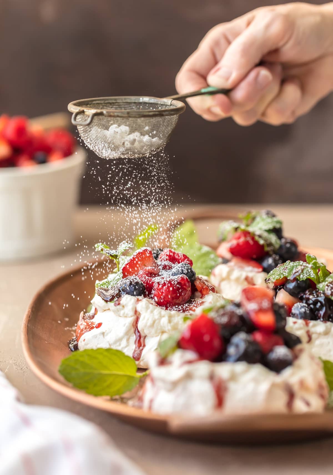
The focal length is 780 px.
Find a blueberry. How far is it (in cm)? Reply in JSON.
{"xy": [243, 349], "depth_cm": 34.9}
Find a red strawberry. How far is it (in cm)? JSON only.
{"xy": [259, 307], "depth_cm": 36.3}
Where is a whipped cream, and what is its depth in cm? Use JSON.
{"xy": [234, 386], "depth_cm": 34.5}
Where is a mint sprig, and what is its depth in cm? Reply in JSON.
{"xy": [101, 372], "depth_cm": 38.8}
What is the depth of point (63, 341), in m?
0.457
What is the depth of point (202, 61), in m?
0.593
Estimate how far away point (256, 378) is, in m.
0.347
